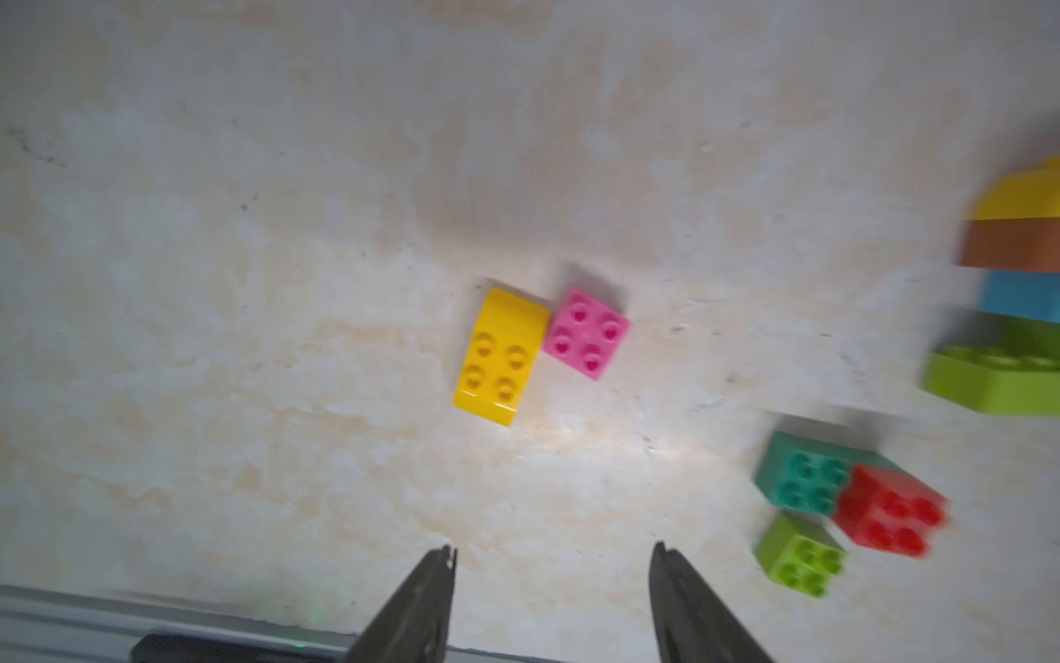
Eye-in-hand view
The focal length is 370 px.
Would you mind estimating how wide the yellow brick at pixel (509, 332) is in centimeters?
3.1

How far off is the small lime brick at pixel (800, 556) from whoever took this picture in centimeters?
19.9

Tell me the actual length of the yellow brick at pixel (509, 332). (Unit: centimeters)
6.0

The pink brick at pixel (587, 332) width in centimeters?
3.3

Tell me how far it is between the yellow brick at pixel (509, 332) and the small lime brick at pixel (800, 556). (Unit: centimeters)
19.1

